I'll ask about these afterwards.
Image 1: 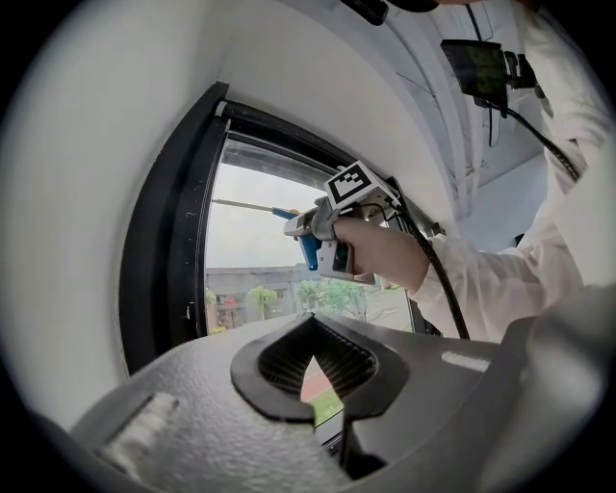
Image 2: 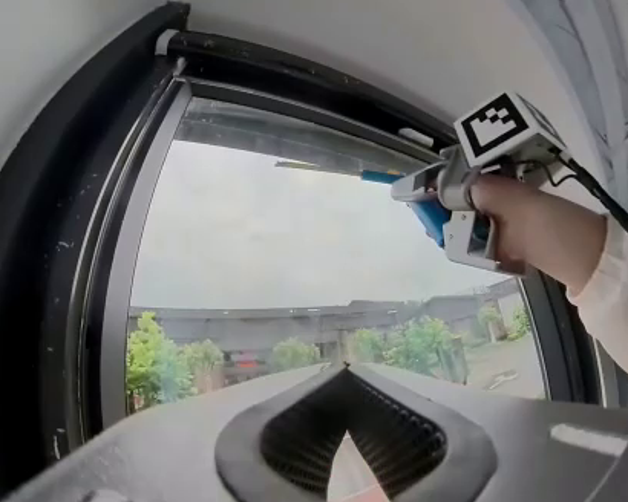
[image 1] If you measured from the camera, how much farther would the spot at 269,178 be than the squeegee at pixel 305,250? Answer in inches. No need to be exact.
5 in.

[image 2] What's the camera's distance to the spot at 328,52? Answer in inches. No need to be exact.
14 in.

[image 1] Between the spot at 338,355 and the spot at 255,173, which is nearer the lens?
The spot at 338,355.

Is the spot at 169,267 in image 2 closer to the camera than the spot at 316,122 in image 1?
Yep.

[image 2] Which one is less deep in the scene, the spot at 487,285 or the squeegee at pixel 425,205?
The squeegee at pixel 425,205.

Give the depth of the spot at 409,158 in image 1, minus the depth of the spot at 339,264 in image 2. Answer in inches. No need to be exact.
11 in.

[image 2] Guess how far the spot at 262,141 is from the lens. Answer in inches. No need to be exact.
14 in.

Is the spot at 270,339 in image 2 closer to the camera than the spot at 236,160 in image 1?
Yep.

